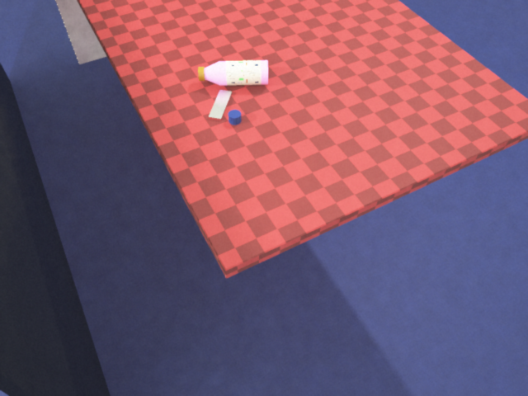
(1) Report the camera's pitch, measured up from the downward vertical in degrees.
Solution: 37°.
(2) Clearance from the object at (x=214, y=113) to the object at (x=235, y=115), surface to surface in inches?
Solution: 0.6 inches.
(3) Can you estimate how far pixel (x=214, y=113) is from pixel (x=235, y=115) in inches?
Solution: 2.0 inches.
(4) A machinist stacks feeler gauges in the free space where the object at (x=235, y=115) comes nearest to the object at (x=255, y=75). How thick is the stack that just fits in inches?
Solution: 3.3 inches.
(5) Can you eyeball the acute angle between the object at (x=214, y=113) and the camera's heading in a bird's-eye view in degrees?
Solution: 12°.
